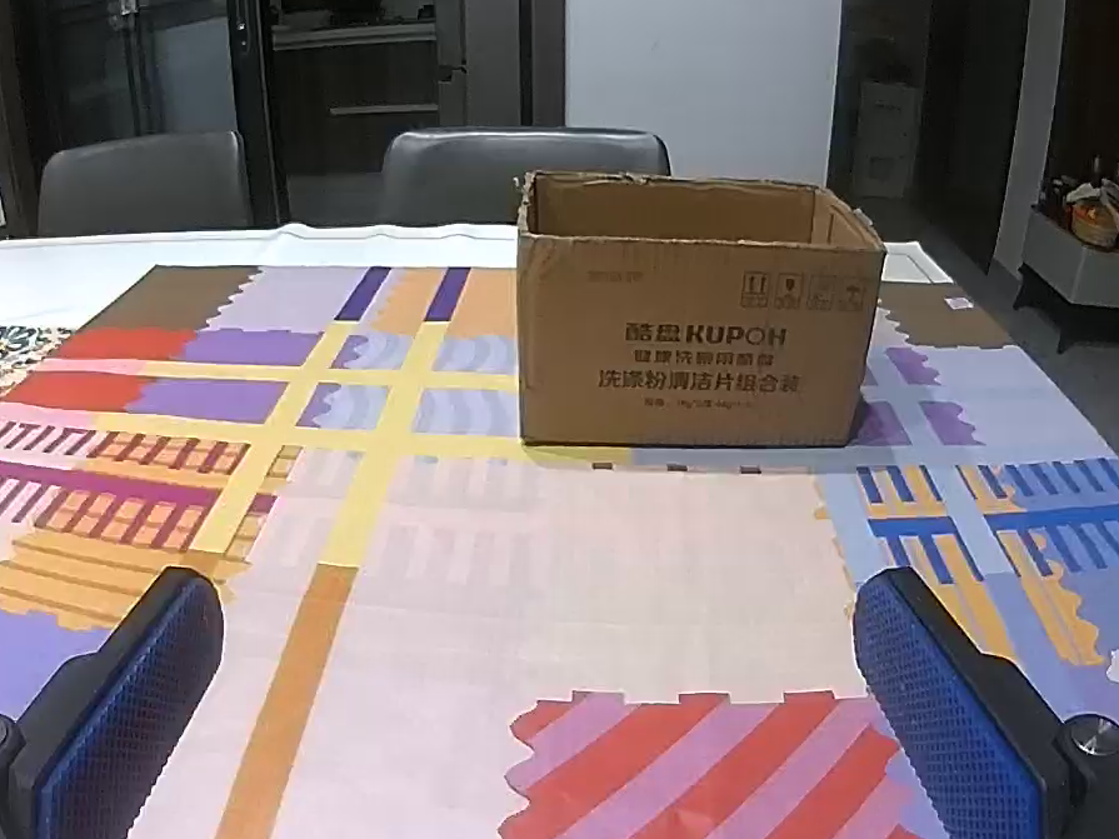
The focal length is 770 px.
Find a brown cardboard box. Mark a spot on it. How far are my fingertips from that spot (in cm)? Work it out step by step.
Where the fingertips would meet: at (535, 555), depth ≈ 13.1 cm
Brown cardboard box: at (682, 314), depth ≈ 46.9 cm
Ahead = object depth − fingertip depth = 46.9 − 13.1 = 33.8 cm
Right of the fingertips ≈ 9.0 cm
Down from the fingertips ≈ -6.0 cm
Straight-line distance = √(ahead² + right² + down²) = √(33.8² + 9.0² + (-6.0)²) = 35.5 cm
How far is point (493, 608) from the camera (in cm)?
39.3
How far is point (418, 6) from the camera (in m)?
3.540
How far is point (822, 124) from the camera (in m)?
1.562
